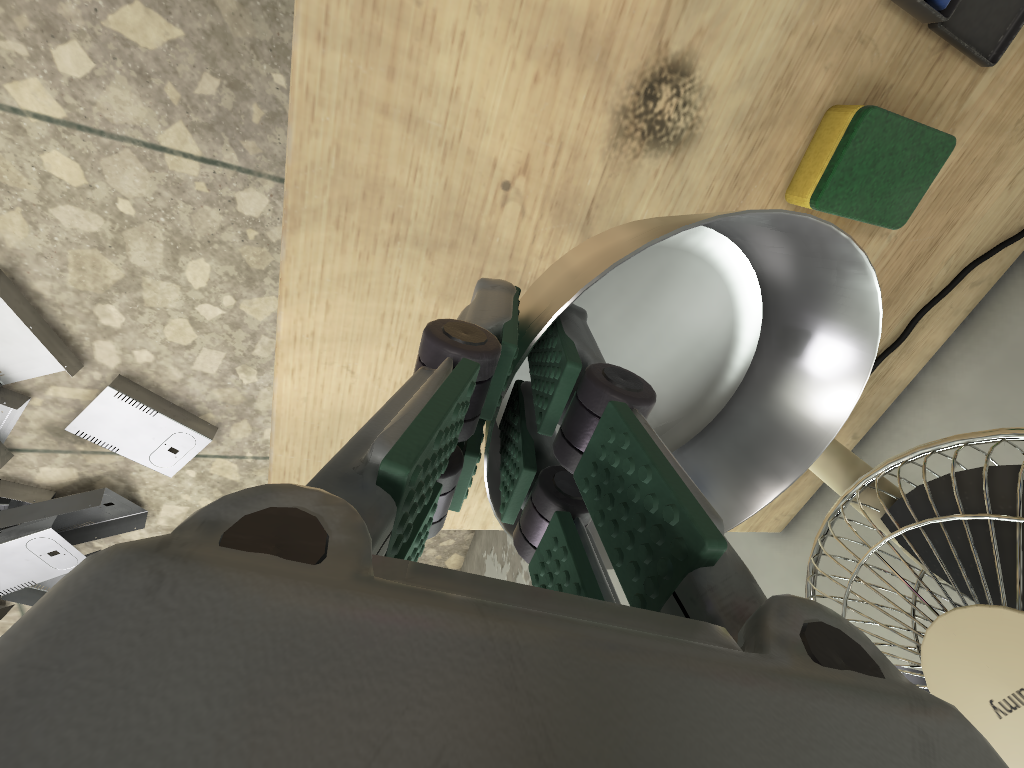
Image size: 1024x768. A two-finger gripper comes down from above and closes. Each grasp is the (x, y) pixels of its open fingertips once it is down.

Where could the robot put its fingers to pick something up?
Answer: [[822, 228], [893, 101]]

